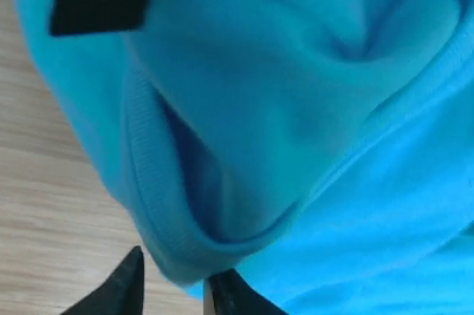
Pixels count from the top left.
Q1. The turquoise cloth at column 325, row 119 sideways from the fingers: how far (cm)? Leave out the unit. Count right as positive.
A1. +3.9

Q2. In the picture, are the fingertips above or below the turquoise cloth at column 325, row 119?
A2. below

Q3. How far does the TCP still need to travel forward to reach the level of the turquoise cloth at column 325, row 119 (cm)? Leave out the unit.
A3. 1.1

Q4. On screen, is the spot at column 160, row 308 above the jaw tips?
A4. no

